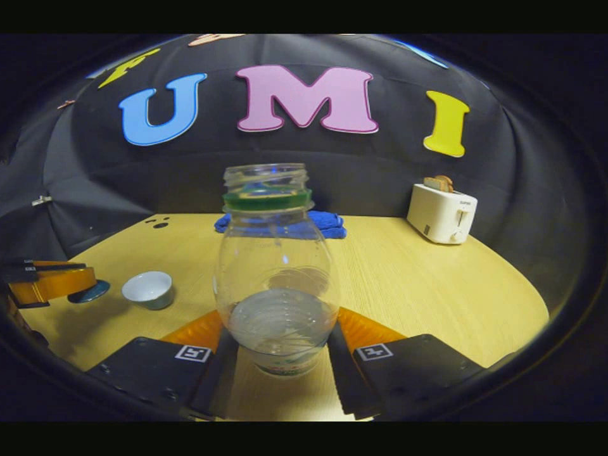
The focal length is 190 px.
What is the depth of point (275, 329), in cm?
8.8
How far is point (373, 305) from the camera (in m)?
0.25
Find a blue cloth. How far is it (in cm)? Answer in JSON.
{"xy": [329, 222], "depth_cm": 51.5}
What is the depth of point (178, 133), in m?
0.43
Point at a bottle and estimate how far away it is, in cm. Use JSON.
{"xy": [275, 289], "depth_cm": 8.5}
